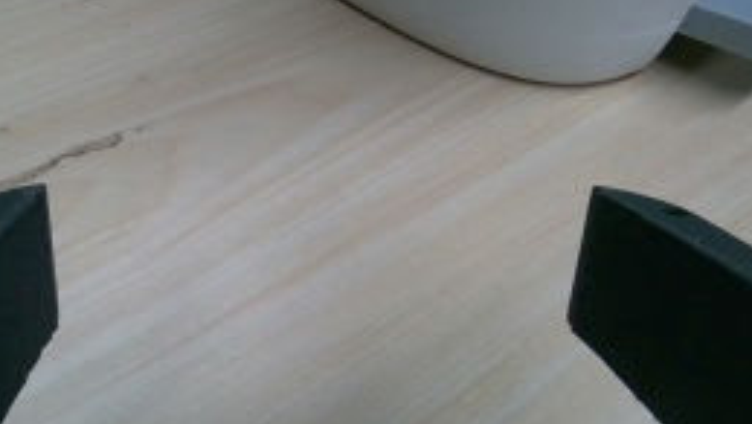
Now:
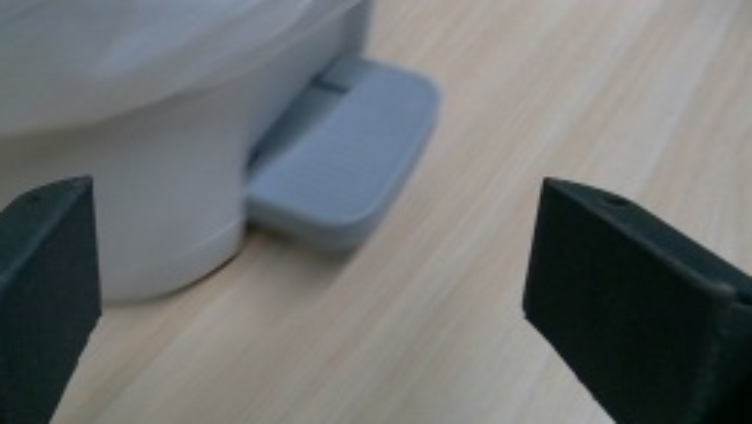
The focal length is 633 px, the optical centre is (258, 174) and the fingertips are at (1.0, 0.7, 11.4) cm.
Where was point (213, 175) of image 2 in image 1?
out of view
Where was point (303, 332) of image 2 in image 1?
[708, 136]
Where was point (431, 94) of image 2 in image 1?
out of view
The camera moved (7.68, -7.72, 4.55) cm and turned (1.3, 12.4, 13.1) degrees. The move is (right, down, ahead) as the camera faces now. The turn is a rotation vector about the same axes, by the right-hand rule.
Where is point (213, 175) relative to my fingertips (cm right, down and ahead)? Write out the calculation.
Same point in image 1: out of view, so can't triangulate
Depth ~ 15.4 cm
Right of the camera = (x - centre x) * depth / focal length = (213 - 258) * 15.4 / 633 = -1.1 cm
Down from the camera = (y - centre y) * depth / focal length = (175 - 174) * 15.4 / 633 = 0.0 cm
Offset = (right, down, depth) - fingertips = (-1.1, 0.0, 15.4) - (1.0, 0.7, 11.4) = (-2.1, -0.7, 4.0) cm
Is that point where the fingertips would close? no
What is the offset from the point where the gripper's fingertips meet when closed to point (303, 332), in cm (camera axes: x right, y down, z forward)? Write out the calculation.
Same point in image 1: (708, 136)
Lens distortion: small
Without the rotation = (708, 136) rotated by (-1.3, -12.4, -13.1) degrees = (511, 79)
Shift in y = 79 - 332 = -253 px
Pixels from centre = 79 - 174 = -95 px
Depth = (focal length * move down - pixels from centre * move ahead) / shift = (633 * (-7.72) - (-95) * 4.55) / (-253) = (-4886.76 - (-432.25)) / (-253) = -4454.51 / (-253) = 17.6 cm
Right of the camera = (x - centre x) * depth / focal length = (303 - 258) * 17.6 / 633 = 1.3 cm
Down from the camera = (y - centre y) * depth / focal length = (332 - 174) * 17.6 / 633 = 4.4 cm
Offset = (right, down, depth) - fingertips = (1.3, 4.4, 17.6) - (1.0, 0.7, 11.4) = (0.3, 3.7, 6.2) cm
Is that point where the fingertips would close? no
